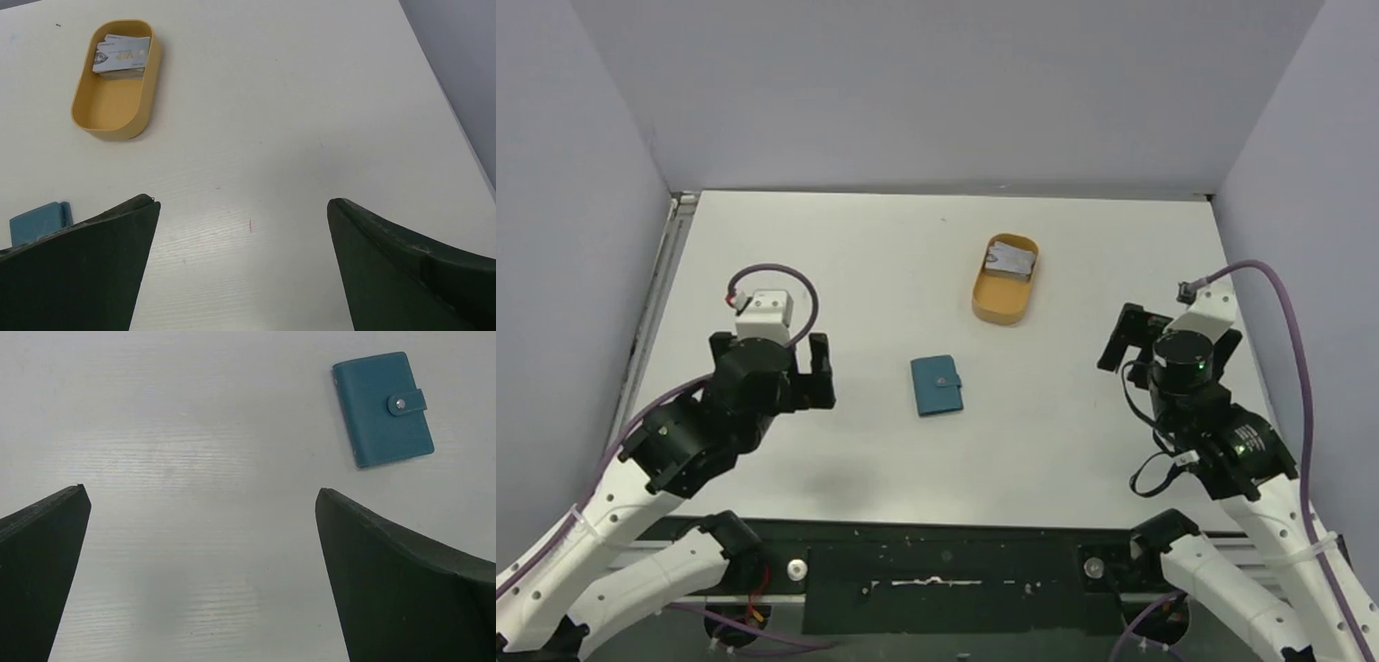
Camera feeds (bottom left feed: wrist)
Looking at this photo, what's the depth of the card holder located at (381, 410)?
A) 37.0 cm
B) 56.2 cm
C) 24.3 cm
A)
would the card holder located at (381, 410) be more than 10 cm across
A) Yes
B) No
B)
